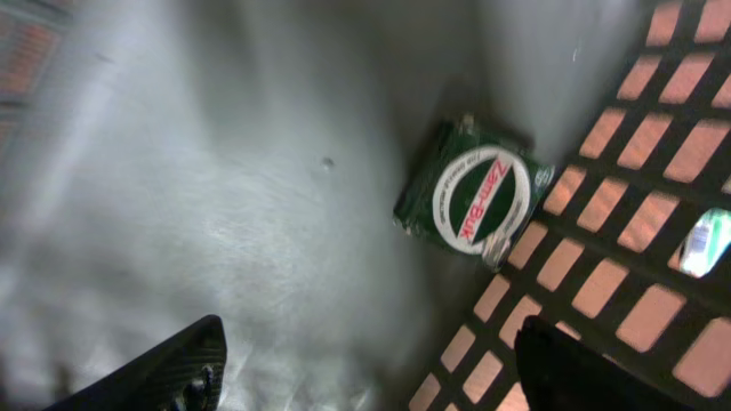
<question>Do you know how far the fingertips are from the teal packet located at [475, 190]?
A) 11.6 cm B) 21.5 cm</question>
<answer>A)</answer>
